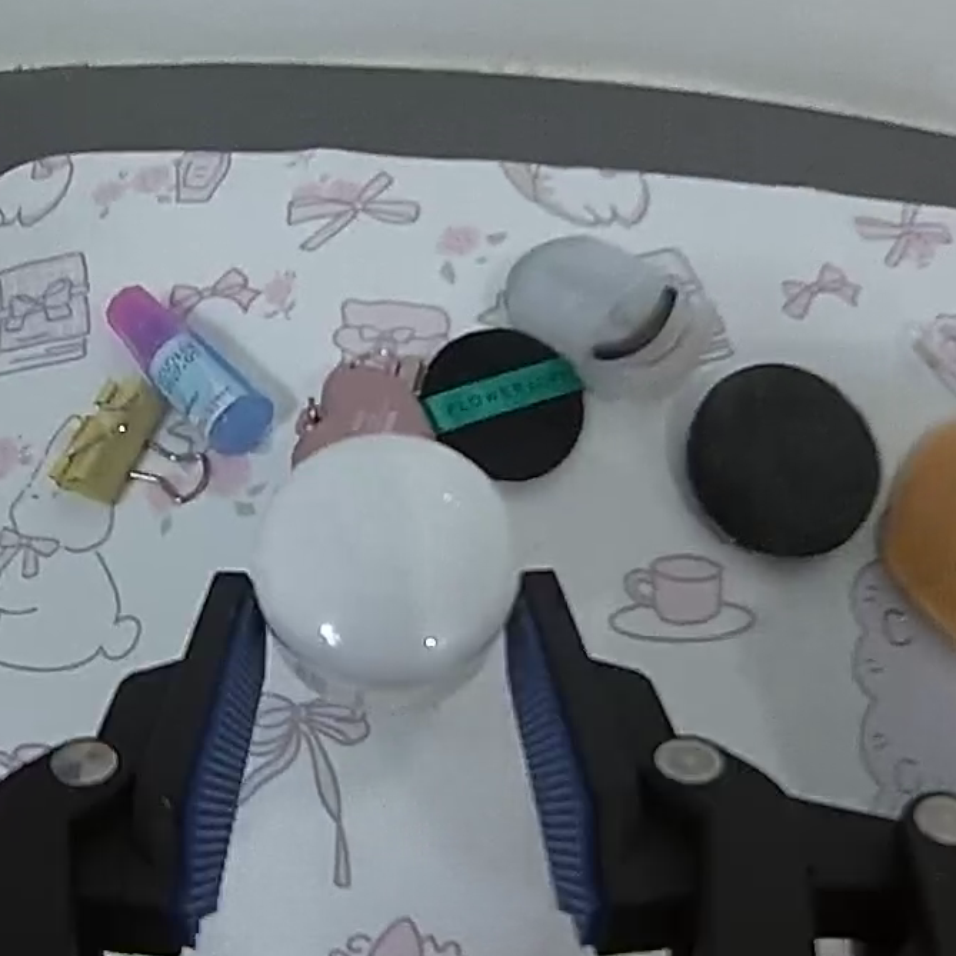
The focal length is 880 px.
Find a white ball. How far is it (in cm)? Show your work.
Position in the image: (383, 562)
Endpoints: (360, 700), (413, 437)
Apparent size = √((413 - 360)² + (700 - 437)²) = 268 px
Real size ≈ 3.6 cm
Depth = focal length × real size / apparent size = 880 × 3.6 / 268 = 11.8 cm
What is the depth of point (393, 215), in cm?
27.1
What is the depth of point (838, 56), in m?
0.283
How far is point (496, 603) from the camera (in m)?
0.110
